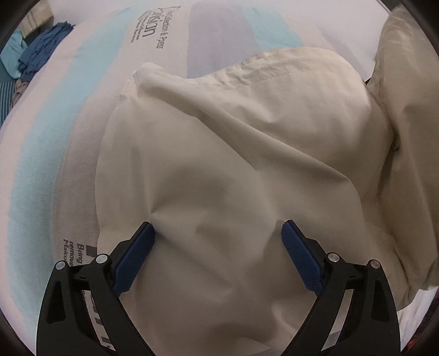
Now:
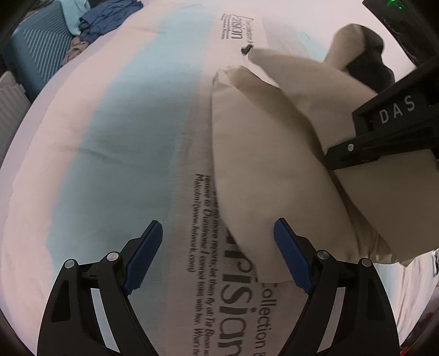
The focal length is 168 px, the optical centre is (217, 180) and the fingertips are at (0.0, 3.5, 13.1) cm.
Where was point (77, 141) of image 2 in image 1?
[7, 206]
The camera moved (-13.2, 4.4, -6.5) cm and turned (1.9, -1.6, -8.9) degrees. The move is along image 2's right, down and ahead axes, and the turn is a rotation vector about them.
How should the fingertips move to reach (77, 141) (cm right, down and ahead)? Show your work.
Match in image 1: (7, 206)
Lens distortion: too large to triangulate
Depth ~ 16.8 cm
Right of the camera ~ -19.4 cm
Down from the camera ~ -5.3 cm
From the fingertips = (right, down, depth) - fingertips = (-19.4, -5.3, 16.8) - (0.0, 3.5, 13.1) = (-19.4, -8.8, 3.7) cm
Would closing now pinch that exact spot? no
